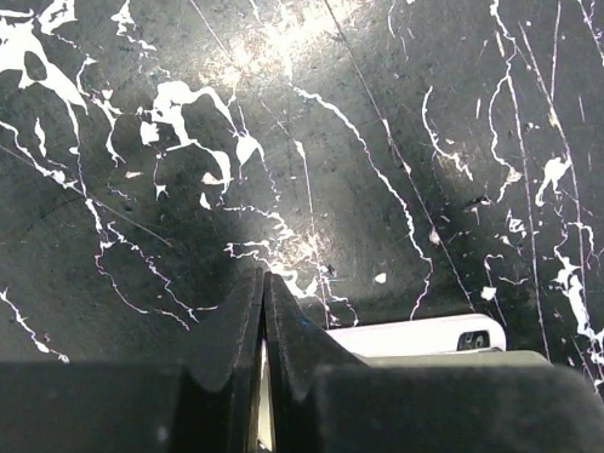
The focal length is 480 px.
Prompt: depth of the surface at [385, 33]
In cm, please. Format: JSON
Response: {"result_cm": 17.1}

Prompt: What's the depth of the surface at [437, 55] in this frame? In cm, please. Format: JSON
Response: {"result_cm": 17.7}

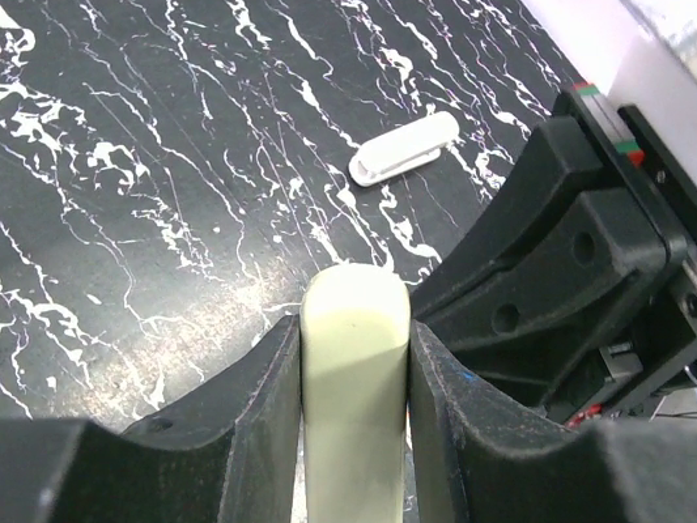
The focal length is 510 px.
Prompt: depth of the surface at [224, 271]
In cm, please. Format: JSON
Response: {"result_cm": 39.9}

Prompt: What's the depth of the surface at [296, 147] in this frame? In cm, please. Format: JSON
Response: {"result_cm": 46.5}

